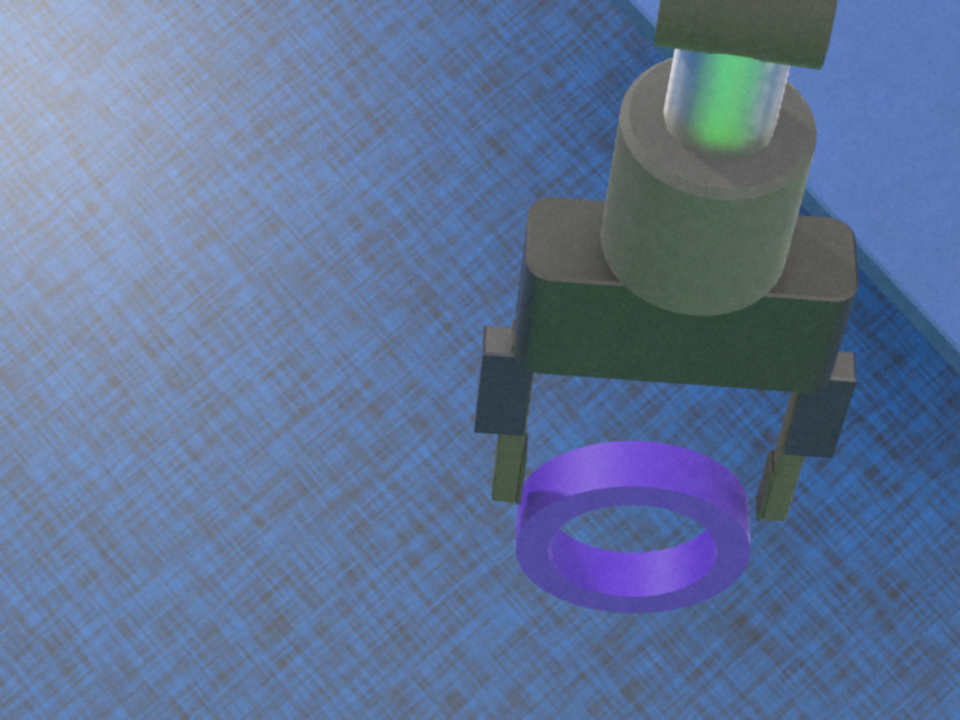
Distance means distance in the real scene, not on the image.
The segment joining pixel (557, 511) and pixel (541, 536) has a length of 22 millimeters.
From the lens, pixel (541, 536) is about 1093 millimeters away.
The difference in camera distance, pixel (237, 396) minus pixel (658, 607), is 825 millimeters.
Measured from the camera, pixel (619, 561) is 1142 millimeters away.
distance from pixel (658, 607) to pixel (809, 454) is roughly 134 millimeters
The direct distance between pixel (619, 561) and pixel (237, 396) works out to 863 millimeters.
